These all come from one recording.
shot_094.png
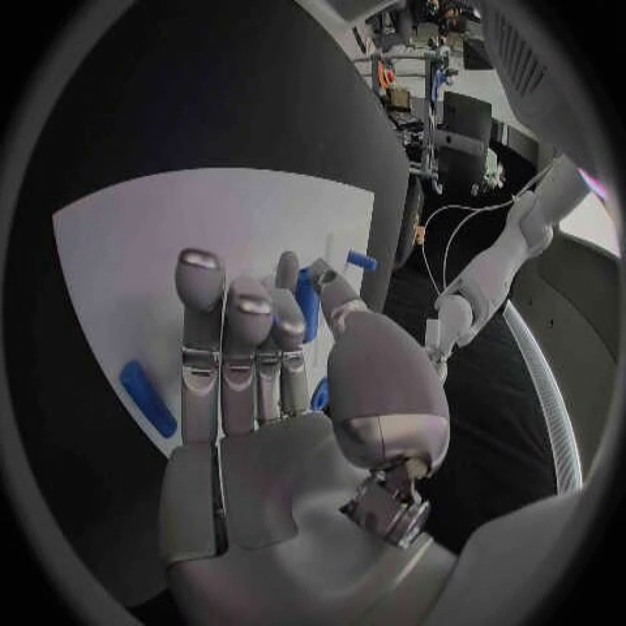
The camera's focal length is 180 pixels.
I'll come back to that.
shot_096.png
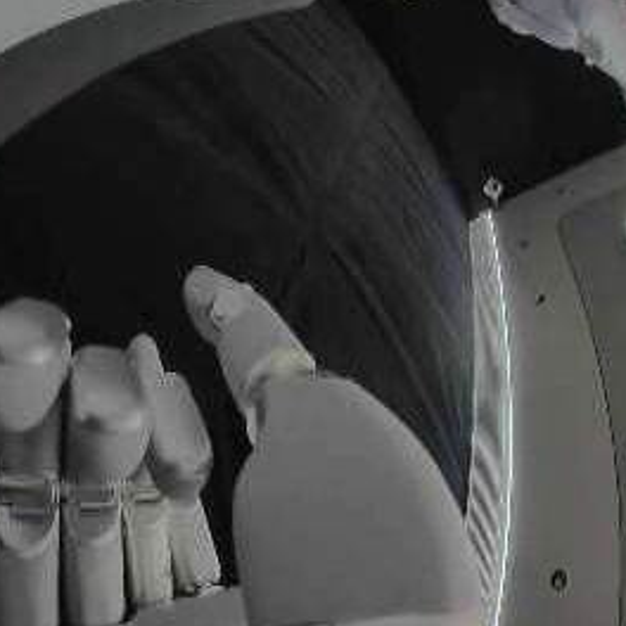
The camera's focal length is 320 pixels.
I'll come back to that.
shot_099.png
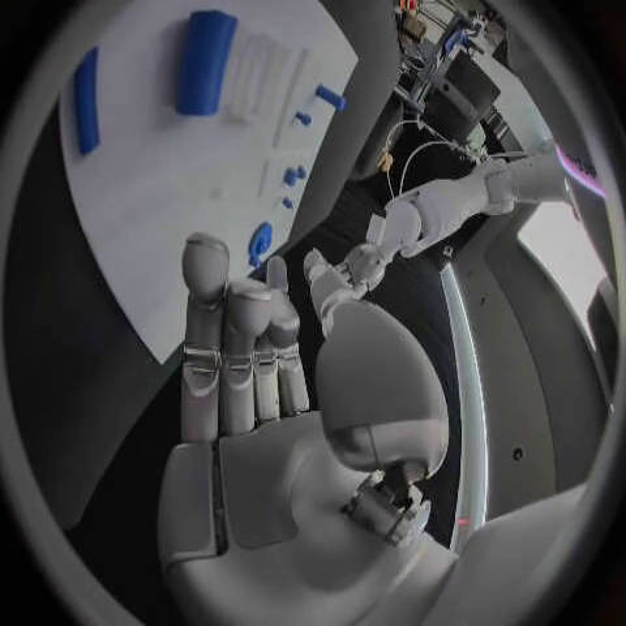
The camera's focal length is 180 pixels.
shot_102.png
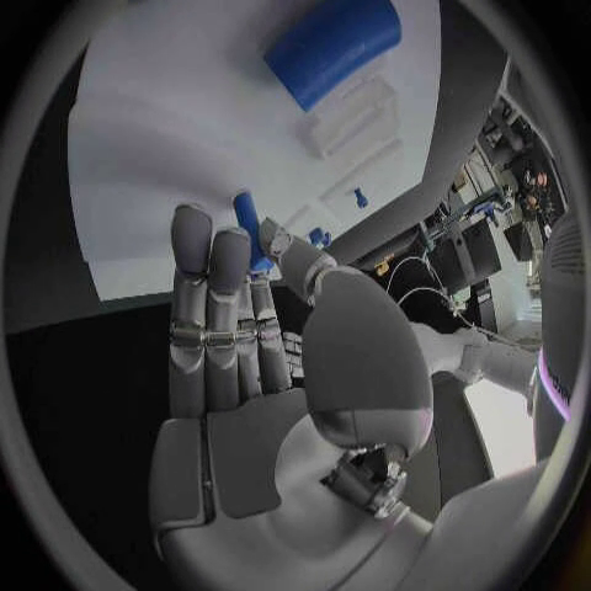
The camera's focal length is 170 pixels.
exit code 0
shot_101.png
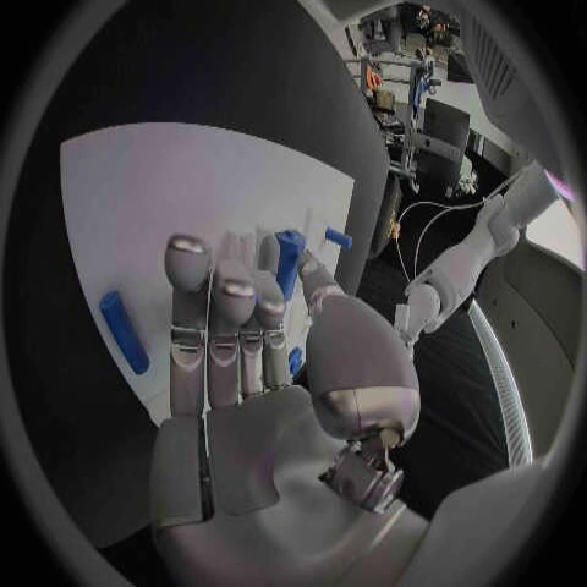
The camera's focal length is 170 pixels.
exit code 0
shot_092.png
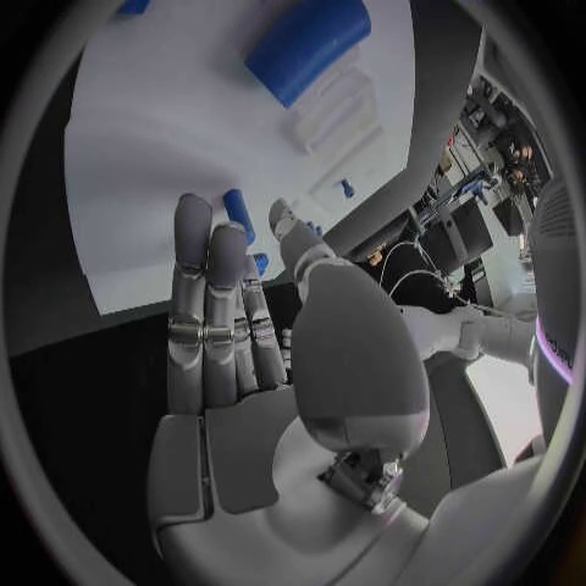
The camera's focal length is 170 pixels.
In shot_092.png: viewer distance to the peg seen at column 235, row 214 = 11.6 cm
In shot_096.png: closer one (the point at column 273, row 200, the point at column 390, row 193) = the point at column 273, row 200
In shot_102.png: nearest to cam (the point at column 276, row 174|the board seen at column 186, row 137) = the board seen at column 186, row 137
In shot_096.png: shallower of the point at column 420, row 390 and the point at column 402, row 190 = the point at column 420, row 390
